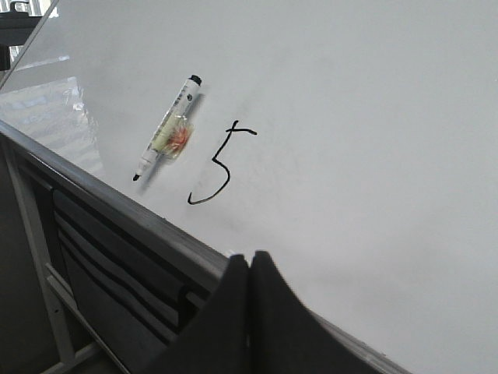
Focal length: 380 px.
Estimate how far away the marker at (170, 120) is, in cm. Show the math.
Physical size ≈ 13.7 cm
Endpoints: (134, 180), (198, 77)
Size in pixels = √((198 − 134)² + (180 − 77)²) = 121 px
Depth = focal length × physical size / size in pixels = 380 × 13.7 / 121 = 43.0 cm
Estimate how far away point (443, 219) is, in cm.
25.4
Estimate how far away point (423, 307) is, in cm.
24.0
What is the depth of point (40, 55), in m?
0.73
